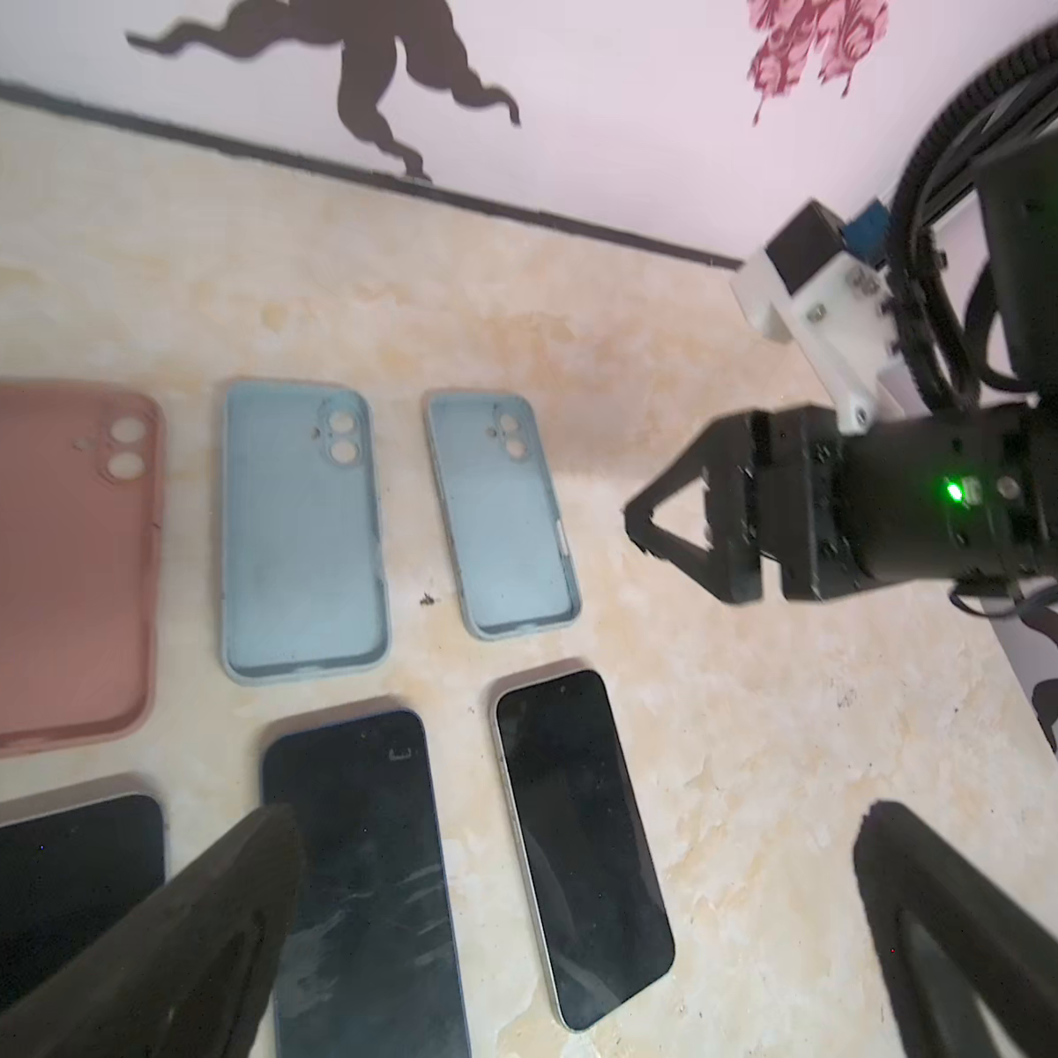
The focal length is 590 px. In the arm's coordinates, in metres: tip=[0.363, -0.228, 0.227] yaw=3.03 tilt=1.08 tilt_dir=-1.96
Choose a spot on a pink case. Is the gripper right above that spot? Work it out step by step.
Pink case: pixel (39, 567)
Where the gripper would land: (345, 874)
Error right in the picture ~ -0.142 m
Error up in the picture ~ 0.103 m
Picture right, in the arm's axes = (cos(yaw), sin(yaw)) = (cos(3.03), sin(3.03)) = (-0.994, 0.111)
Picture up, in the arm's axes = (-sin(yaw), cos(yaw)) = (-0.111, -0.994)
Move = error right * picture right + error up * picture up = -0.142 * (-0.994, 0.111) + 0.103 * (-0.111, -0.994) = (0.130, -0.118) m
Goal = tip + move = (0.363, -0.228) + (0.130, -0.118) = (0.493, -0.346) m
Distance to move = sqrt(0.130**2 + (-0.118)**2) = 0.176 m
Lined up (within 0.02 m)? 0.176 >= 0.02, so no
